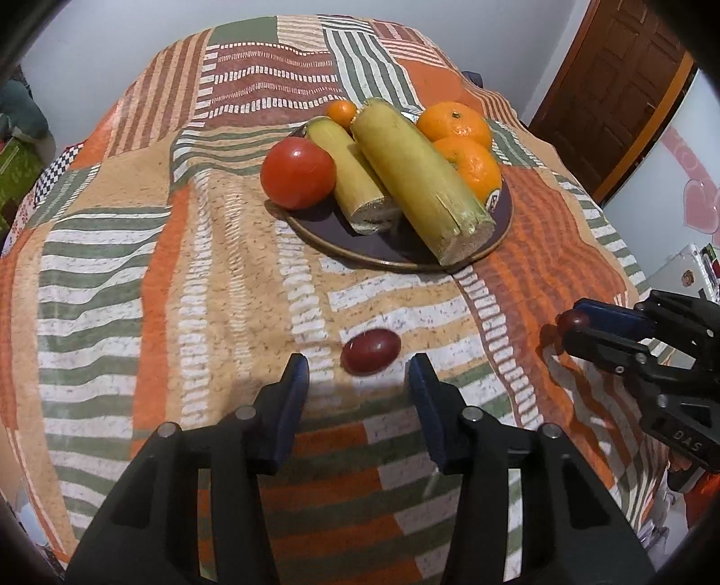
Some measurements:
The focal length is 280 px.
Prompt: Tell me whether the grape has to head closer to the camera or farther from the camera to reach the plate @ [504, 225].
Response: farther

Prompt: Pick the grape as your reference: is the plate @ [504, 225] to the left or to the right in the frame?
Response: right

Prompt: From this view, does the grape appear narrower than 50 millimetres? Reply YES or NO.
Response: YES

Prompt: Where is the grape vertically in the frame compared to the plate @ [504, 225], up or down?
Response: down

